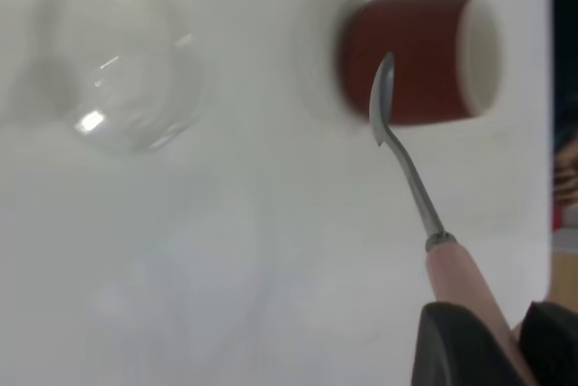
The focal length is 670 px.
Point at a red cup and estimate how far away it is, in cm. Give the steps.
Position in the image: (440, 35)
Edge pixels: (336, 62), (499, 55)
Size in pixels = sqrt((499 - 336)**2 + (62 - 55)**2) = 163 px
Actual size ~ 11.1 cm
Distance from the camera = focal length * actual size / size in pixels = 670 * 11.1 / 163 = 45.6 cm
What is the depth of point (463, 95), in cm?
42.1
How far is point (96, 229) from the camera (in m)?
0.318
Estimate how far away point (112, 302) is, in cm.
32.8
